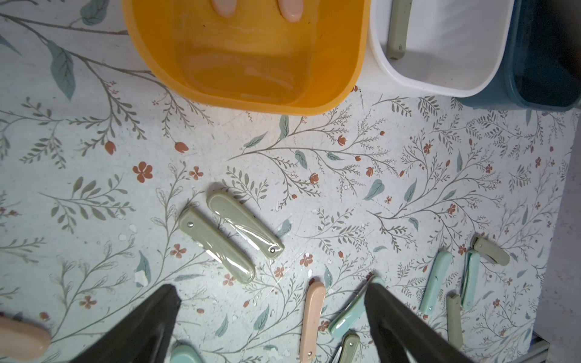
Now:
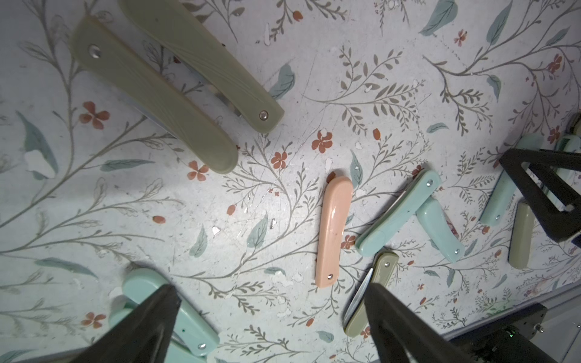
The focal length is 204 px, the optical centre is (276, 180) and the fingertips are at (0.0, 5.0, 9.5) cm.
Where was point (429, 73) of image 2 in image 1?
[371, 218]
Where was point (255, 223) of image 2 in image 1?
[260, 312]
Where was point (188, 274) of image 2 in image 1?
[211, 349]
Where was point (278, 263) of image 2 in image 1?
[273, 341]
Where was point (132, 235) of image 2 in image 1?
[181, 321]
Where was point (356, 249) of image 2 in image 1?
[329, 331]
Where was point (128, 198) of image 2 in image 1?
[185, 297]
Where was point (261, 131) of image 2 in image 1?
[270, 257]
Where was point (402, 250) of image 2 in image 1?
[363, 332]
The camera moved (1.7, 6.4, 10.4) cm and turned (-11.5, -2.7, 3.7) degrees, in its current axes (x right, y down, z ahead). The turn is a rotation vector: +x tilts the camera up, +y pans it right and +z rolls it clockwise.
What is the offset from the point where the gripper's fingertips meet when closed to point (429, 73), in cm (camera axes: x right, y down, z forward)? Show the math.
In image 1: (371, 218)
Lens distortion: small, but non-square pixels can throw off triangulation
Estimated depth ≈ 15.8 cm
Right of the camera ≈ 12.0 cm
Down from the camera ≈ -7.8 cm
Offset = (right, down, depth) - fingertips = (12.0, -7.8, 15.8) - (0.0, 5.0, 9.5) = (12.0, -12.8, 6.3) cm
Between the fingers? no
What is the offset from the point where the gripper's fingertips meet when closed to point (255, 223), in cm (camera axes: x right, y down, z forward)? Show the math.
In image 1: (260, 312)
Lens distortion: small, but non-square pixels can throw off triangulation
Estimated depth ≈ 16.0 cm
Right of the camera ≈ -1.6 cm
Down from the camera ≈ 3.2 cm
Offset = (right, down, depth) - fingertips = (-1.6, 3.2, 16.0) - (0.0, 5.0, 9.5) = (-1.6, -1.8, 6.5) cm
Between the fingers? no
